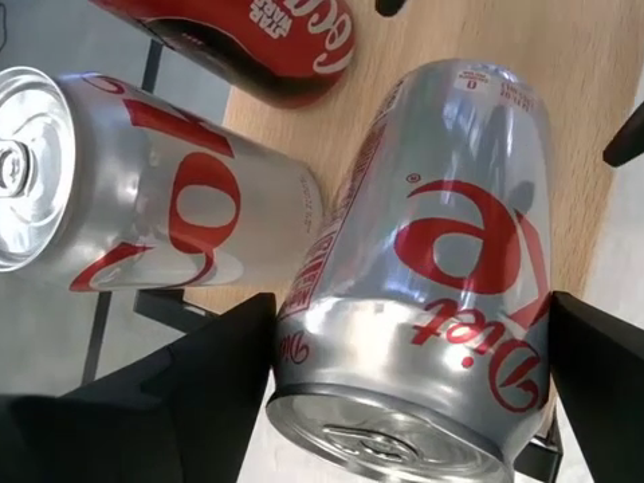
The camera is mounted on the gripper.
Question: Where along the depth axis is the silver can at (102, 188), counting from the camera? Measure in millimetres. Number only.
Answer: 110

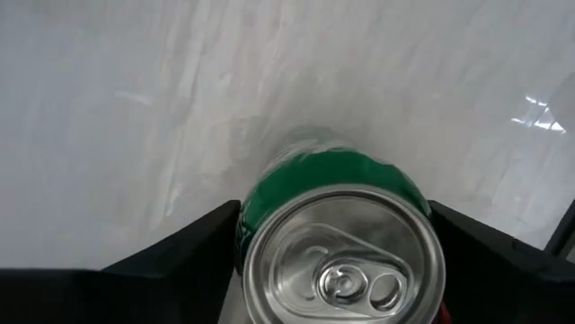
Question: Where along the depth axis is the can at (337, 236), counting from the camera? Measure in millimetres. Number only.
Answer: 75

